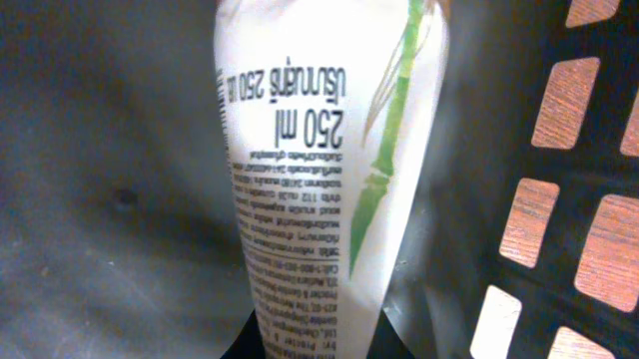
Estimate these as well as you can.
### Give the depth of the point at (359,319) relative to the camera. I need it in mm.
Roughly 60 mm

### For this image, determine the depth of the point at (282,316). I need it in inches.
Roughly 2.4 in

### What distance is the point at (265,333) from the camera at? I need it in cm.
Roughly 6.4 cm

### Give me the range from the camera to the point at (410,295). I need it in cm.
Roughly 12.7 cm

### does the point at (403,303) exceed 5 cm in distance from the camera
Yes

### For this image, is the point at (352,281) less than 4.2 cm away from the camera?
No

